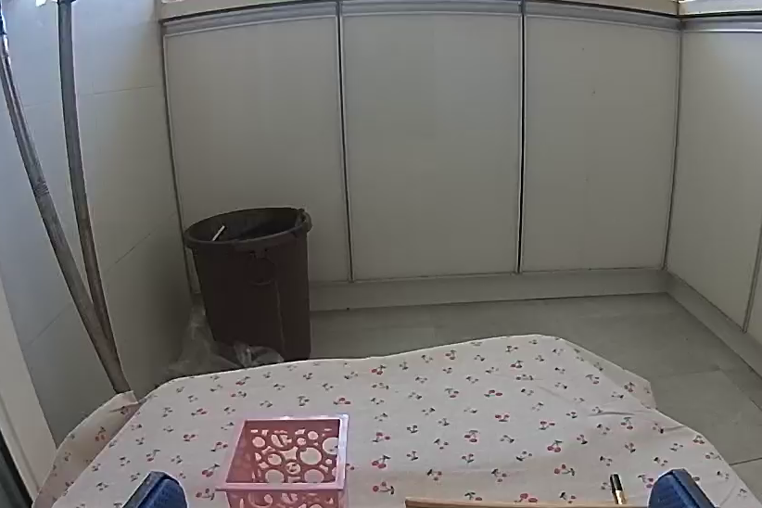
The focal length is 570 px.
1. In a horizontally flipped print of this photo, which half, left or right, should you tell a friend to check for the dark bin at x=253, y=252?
right
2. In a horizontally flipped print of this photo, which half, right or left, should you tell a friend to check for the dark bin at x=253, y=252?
right
